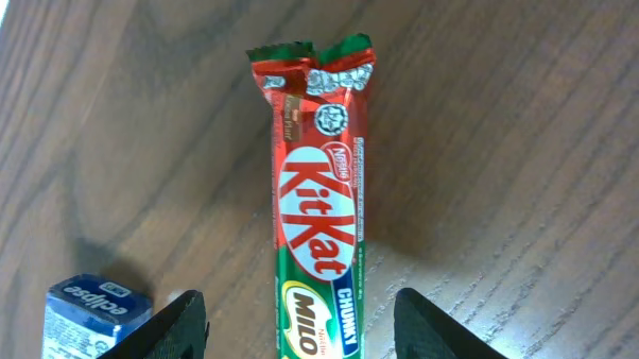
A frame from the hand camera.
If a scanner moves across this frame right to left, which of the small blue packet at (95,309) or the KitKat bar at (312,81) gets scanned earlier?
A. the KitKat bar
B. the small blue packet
A.
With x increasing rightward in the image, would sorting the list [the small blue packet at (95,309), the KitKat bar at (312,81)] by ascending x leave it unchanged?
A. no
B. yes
B.
